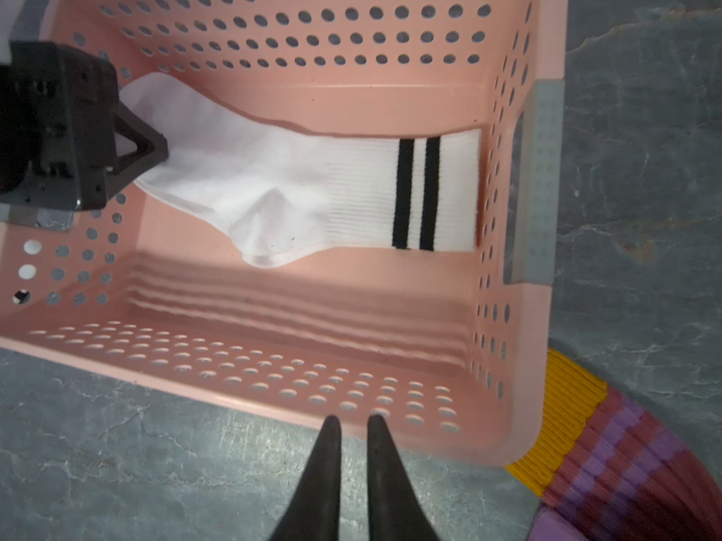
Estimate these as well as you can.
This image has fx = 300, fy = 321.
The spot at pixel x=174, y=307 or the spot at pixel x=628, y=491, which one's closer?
Should be the spot at pixel x=628, y=491.
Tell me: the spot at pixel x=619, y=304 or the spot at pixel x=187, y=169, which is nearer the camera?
Closer: the spot at pixel x=619, y=304
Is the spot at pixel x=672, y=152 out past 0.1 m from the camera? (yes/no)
yes
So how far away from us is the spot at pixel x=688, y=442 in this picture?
Maybe 0.179 m.
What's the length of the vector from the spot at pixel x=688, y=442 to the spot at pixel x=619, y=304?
Straight line: 0.077 m.
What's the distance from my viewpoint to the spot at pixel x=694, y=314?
The spot at pixel x=694, y=314 sits about 0.184 m away.
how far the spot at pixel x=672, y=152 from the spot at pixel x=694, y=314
That's roughly 0.092 m.
